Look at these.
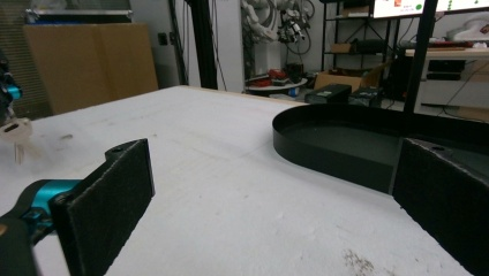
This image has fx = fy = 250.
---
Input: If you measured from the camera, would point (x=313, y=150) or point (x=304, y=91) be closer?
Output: Point (x=313, y=150).
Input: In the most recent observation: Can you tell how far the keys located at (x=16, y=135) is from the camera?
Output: 0.275 metres.
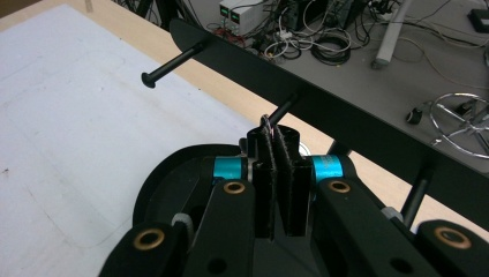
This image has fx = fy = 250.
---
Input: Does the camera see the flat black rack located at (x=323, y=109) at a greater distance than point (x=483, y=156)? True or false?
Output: False.
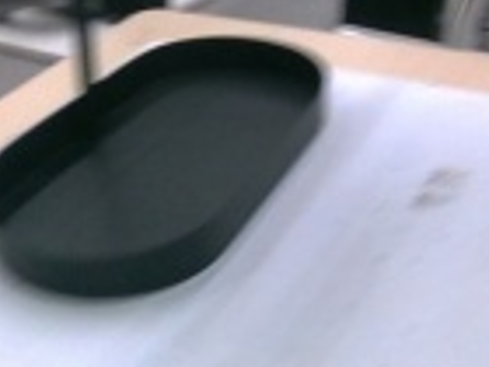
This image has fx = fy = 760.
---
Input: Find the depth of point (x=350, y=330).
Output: 0.375 metres.
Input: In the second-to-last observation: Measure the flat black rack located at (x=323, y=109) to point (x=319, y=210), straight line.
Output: 0.064 metres.
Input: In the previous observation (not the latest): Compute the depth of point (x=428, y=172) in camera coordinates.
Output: 0.103 metres.
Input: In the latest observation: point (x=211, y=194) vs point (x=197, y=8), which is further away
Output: Point (x=197, y=8).
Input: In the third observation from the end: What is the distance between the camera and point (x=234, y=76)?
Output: 2.789 metres.
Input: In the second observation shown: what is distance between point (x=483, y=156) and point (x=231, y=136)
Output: 1.446 metres.
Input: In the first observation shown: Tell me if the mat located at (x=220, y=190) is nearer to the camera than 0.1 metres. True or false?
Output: False.
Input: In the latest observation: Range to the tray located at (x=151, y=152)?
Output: 0.522 metres.
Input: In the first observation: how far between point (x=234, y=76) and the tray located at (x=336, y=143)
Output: 2.565 metres.
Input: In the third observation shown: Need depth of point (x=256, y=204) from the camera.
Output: 0.456 metres.
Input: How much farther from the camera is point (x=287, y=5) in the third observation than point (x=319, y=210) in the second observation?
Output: 2.440 metres.
